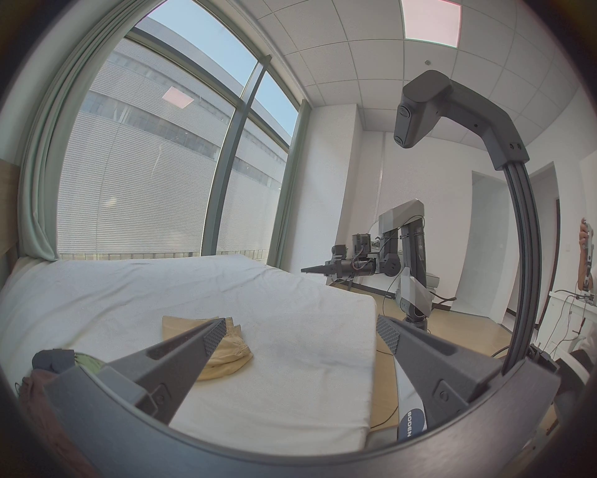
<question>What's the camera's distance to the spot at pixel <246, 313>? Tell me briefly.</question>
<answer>Approximately 65.2 centimeters.</answer>
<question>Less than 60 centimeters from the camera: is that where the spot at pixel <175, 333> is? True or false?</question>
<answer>true</answer>
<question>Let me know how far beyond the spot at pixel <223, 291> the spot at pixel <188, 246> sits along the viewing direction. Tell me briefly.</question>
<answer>Looks like 56.0 centimeters.</answer>
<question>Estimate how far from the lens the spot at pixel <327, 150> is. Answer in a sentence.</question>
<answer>That's 217.2 centimeters.</answer>
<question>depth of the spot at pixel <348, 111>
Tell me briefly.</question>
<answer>Close to 206.6 centimeters.</answer>
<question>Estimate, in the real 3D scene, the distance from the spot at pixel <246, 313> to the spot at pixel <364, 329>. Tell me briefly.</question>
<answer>Looks like 56.3 centimeters.</answer>
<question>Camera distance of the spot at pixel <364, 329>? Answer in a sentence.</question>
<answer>I'd say 68.7 centimeters.</answer>
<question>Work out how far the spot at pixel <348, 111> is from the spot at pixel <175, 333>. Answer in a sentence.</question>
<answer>It comes to 308.4 centimeters.</answer>
